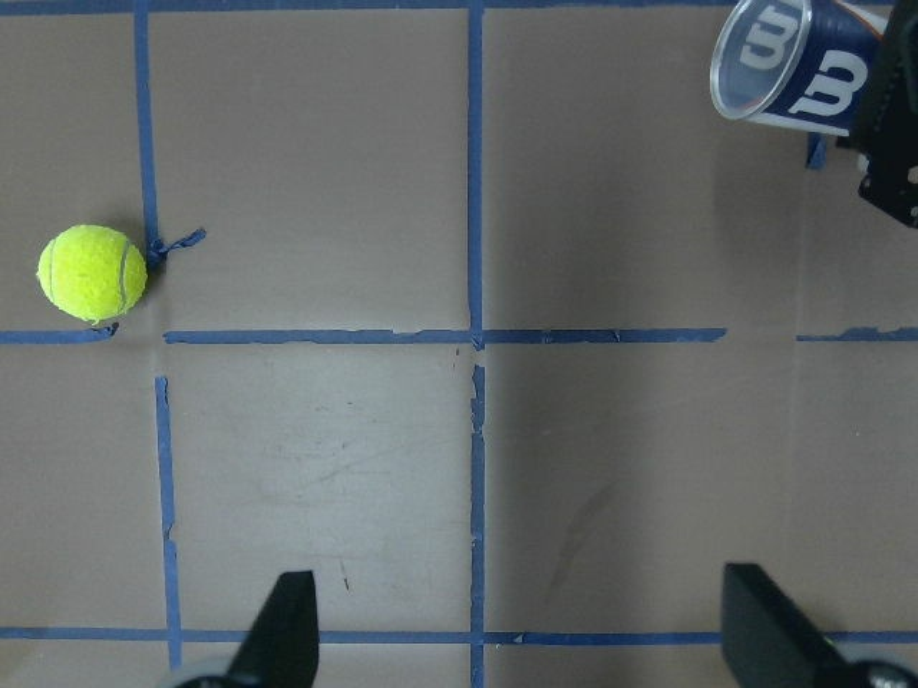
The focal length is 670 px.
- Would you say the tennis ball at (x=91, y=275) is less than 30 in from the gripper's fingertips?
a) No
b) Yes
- b
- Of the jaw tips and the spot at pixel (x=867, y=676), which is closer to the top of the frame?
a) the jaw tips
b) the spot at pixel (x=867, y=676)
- a
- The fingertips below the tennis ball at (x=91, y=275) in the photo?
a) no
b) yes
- b
